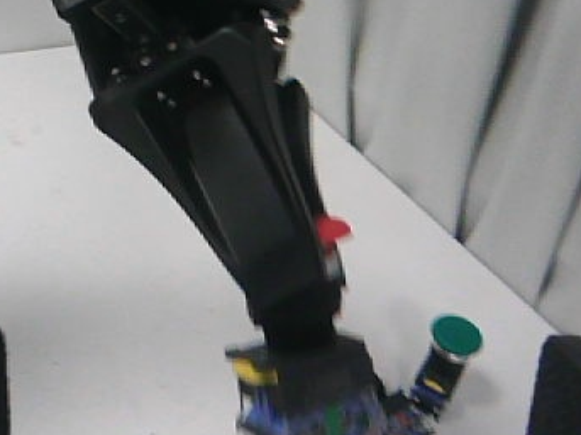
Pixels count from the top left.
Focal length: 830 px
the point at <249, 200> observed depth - 265 millimeters
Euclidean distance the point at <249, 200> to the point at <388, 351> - 441 millimeters
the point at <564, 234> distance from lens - 706 millimeters
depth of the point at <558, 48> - 629 millimeters
